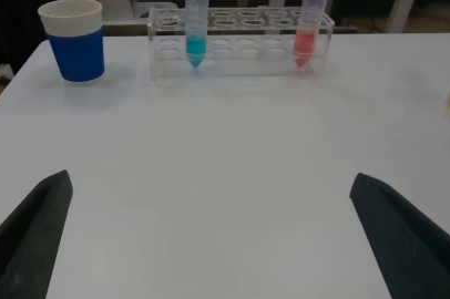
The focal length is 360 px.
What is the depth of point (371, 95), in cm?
46.0
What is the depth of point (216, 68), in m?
0.511
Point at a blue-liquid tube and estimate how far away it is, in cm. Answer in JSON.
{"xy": [193, 27], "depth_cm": 45.2}
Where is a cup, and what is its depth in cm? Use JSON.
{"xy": [64, 31], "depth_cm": 42.2}
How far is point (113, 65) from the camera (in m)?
0.527
